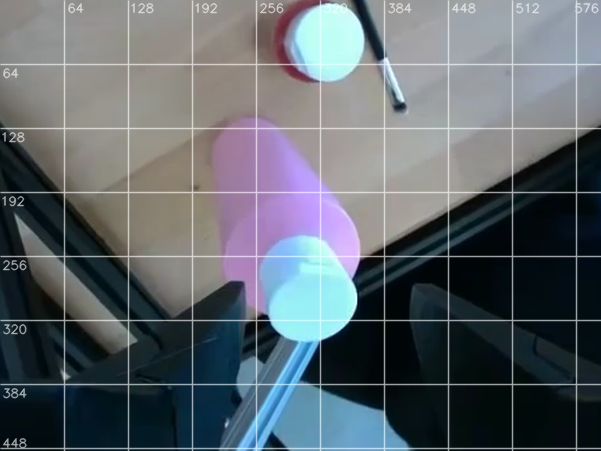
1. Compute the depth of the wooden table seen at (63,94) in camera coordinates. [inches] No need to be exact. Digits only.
9
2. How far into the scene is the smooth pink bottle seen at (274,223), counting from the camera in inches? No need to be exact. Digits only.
5
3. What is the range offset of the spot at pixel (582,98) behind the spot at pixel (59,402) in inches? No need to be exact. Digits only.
11
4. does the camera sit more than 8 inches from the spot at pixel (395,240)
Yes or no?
Yes
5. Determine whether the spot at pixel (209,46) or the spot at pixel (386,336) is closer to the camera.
spot at pixel (209,46)
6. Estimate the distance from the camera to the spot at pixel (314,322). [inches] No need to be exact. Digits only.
5
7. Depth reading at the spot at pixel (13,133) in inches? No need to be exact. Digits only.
9
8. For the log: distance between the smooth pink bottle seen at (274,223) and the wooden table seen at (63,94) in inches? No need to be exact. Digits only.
7
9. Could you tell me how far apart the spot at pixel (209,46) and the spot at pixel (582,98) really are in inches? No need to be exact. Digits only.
10
